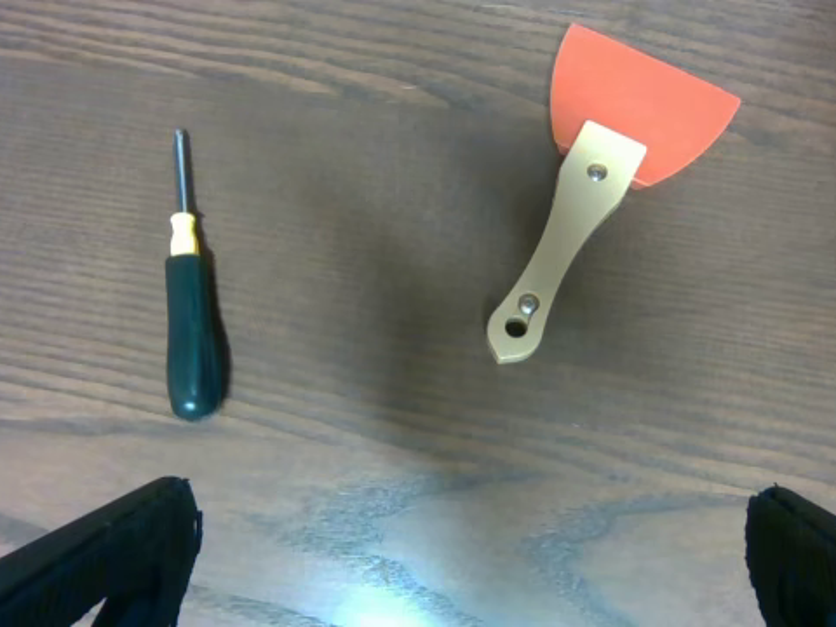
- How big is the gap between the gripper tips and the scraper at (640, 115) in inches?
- About 10 inches straight-line.
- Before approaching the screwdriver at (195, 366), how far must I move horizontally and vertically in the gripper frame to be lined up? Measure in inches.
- It's 5 inches to the left and 2 inches down.
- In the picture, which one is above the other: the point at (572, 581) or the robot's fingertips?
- In the picture, the robot's fingertips are above the point at (572, 581).
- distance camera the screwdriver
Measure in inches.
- About 10 inches.
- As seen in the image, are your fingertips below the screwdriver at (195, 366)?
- Yes.
